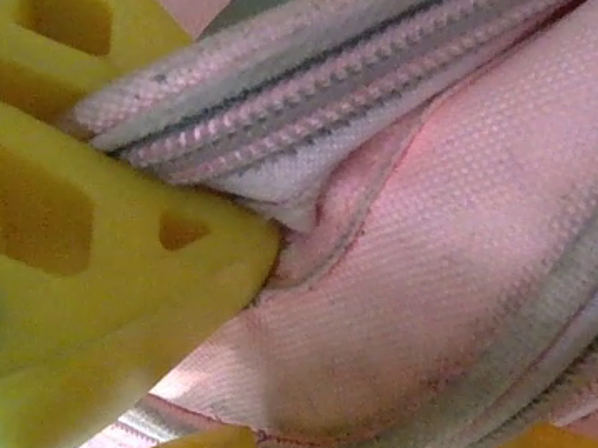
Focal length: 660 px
Judging by eye, the point at <154, 187> is 2.7 inches from the camera.
From where the picture was taken, the point at <164, 247> is about 2.7 inches away.
The camera's distance to the point at <548, 235> comes out to 2.5 inches.
The point at <523, 77> sits 2.5 inches from the camera.
Taking depth into account, the point at <498, 297> and the point at <165, 370> are 1.4 inches apart.
